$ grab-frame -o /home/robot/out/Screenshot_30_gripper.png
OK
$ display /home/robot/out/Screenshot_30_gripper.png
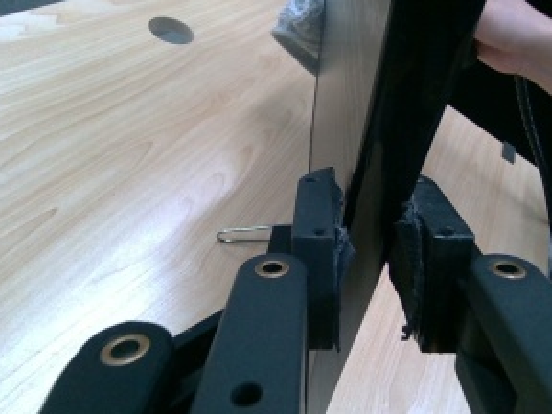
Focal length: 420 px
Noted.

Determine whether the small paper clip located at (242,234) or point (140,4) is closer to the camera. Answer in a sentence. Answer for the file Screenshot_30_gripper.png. The nearer to the camera, of the small paper clip located at (242,234) and point (140,4), is the small paper clip located at (242,234).
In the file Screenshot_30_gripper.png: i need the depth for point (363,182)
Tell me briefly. Along the camera's viewing axis, point (363,182) is 3.4 inches out.
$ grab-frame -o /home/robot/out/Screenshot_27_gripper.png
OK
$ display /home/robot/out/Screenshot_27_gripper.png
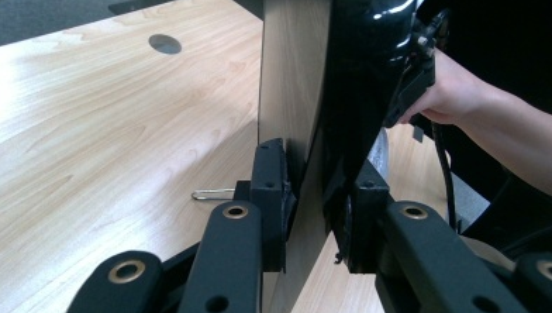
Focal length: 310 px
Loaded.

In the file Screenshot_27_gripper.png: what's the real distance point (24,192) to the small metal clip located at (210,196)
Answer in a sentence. The distance of point (24,192) from the small metal clip located at (210,196) is about 6.6 inches.
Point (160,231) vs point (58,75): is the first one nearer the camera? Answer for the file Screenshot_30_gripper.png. Yes
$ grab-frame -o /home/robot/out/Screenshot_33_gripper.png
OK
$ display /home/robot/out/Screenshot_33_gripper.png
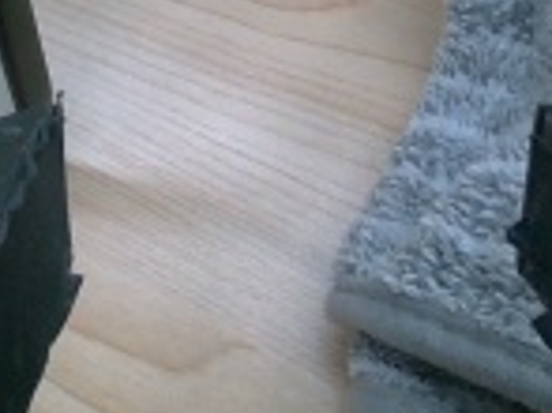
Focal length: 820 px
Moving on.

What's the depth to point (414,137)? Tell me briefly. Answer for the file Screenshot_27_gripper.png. The distance from the camera to point (414,137) is 23.4 inches.
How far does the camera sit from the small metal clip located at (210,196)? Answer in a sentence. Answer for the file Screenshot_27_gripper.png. The z-distance from the camera to the small metal clip located at (210,196) is 13.3 inches.
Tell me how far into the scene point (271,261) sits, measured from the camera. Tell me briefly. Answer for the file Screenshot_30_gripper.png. The camera sees point (271,261) at a depth of 3.0 inches.
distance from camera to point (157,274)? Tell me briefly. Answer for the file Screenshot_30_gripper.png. In camera coordinates, point (157,274) has a depth of 12.0 inches.
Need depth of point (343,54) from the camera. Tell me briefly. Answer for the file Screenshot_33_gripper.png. The distance from the camera to point (343,54) is 8.3 inches.
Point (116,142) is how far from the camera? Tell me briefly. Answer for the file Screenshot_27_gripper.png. The scene depth at point (116,142) is 13.2 inches.
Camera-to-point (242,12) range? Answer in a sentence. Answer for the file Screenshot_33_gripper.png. Seen from the camera, point (242,12) lies at a depth of 8.6 inches.
